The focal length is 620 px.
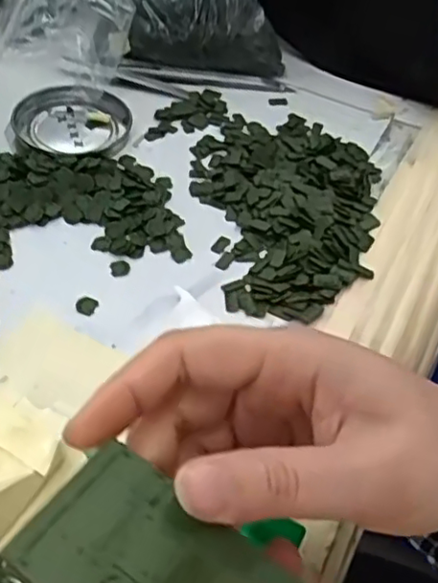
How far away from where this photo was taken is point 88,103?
45.7cm

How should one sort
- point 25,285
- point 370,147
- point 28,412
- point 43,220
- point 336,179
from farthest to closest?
point 370,147, point 336,179, point 43,220, point 25,285, point 28,412

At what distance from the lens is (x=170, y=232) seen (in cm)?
37.5

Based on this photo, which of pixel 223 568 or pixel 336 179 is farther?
pixel 336 179

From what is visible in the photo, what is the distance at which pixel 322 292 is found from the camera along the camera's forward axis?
34.6 centimetres

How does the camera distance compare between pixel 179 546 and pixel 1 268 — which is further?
pixel 1 268

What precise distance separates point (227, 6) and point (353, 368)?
1.218ft

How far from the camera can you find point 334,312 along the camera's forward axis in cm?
34.0

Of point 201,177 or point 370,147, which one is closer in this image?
point 201,177

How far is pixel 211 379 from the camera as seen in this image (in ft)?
0.625

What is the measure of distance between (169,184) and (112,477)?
0.272m

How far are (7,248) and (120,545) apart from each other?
0.774ft

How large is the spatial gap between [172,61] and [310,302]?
0.250 meters

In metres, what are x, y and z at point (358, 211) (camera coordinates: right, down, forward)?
(0.087, -0.049, 0.400)

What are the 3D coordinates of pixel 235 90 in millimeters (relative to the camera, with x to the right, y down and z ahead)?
(12, -150, 492)

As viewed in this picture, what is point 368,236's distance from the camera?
0.382 metres

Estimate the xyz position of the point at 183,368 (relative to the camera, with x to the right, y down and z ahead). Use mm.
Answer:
(-11, 24, 188)

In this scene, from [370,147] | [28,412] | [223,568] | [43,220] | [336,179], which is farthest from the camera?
[370,147]

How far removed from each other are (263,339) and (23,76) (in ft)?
1.379

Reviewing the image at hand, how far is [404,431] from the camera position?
177 mm

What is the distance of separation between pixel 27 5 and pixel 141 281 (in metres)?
0.278

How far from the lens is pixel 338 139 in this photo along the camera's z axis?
17.94 inches

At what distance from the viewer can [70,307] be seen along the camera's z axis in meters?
0.331
